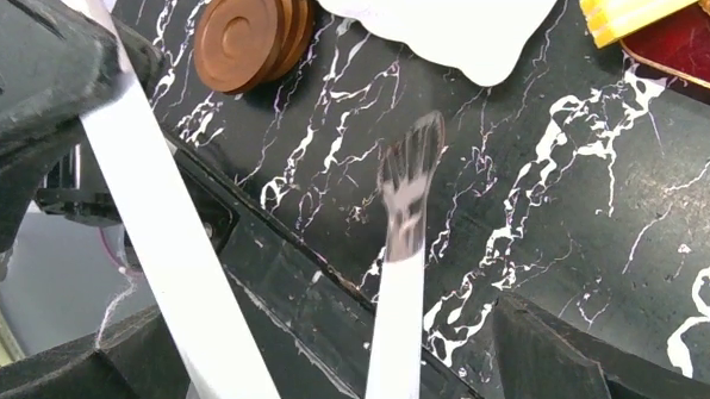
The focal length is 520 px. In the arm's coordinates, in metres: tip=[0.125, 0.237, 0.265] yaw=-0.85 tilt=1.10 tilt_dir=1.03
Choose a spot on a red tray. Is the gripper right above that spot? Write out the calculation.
Red tray: pixel (687, 44)
Going straight down, the gripper lands at: (344, 302)
Gap right in the image ≈ 0.101 m
Gap up in the image ≈ 0.165 m
Image right, in the arm's axes = (cos(yaw), sin(yaw)) = (cos(-0.85), sin(-0.85)) = (0.660, -0.751)
Image up, in the arm's axes = (-sin(yaw), cos(yaw)) = (0.751, 0.660)
Move = gap right × image right + gap up × image up = 0.101 × (0.660, -0.751) + 0.165 × (0.751, 0.660) = (0.191, 0.033) m
New position = tip + move = (0.125, 0.237) + (0.191, 0.033) = (0.316, 0.270) m
Length of the move = √(0.191² + 0.033²) = 0.194 m
Lined up (within 0.02 m)? 0.194 ≥ 0.02, so no
